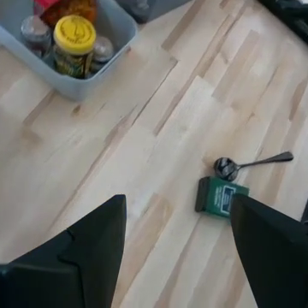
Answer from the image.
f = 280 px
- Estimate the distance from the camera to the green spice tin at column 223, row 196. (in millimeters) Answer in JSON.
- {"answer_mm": 445}
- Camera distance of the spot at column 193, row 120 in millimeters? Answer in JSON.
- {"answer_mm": 497}
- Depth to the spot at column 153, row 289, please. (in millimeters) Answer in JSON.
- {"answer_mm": 400}
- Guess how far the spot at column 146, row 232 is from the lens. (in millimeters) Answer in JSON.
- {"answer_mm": 419}
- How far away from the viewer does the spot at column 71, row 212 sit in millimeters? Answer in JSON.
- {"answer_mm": 390}
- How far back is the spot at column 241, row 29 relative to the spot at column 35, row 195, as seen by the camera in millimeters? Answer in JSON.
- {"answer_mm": 216}
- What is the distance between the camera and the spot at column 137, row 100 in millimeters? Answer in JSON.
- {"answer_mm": 469}
